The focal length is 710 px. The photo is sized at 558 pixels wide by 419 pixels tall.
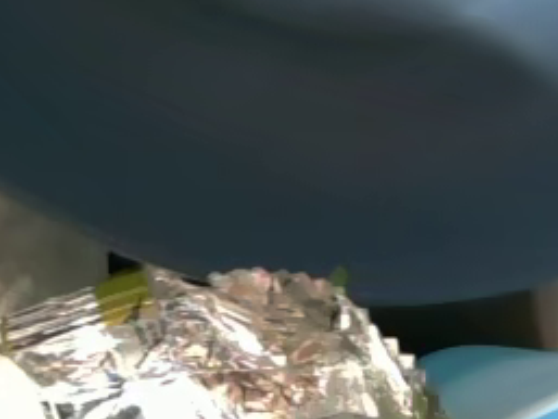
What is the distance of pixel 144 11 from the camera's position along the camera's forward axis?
137 millimetres

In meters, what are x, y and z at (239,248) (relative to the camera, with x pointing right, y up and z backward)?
(-0.005, -0.006, -0.107)

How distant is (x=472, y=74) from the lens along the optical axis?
145mm

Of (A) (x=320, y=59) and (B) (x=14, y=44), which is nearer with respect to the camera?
(B) (x=14, y=44)

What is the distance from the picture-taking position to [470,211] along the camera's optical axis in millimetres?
120

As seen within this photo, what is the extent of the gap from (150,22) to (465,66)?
6.3 cm

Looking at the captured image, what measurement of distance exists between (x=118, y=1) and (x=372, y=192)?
58 millimetres

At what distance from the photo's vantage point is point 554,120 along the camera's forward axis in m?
0.135

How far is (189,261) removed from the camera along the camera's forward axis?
0.328 feet

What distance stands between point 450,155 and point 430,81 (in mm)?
19

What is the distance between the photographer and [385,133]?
139mm

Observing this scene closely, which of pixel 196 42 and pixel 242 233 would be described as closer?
pixel 242 233

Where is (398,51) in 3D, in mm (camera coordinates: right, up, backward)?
(25, 32, -147)

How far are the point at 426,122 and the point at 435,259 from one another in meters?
0.040

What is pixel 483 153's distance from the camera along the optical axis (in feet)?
0.438

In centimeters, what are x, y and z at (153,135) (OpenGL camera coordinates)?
(-2.1, 1.2, -12.3)

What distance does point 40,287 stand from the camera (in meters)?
0.117

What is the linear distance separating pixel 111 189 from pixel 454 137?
0.067 m

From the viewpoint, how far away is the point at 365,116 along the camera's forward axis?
14.2cm

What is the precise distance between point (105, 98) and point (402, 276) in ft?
0.190
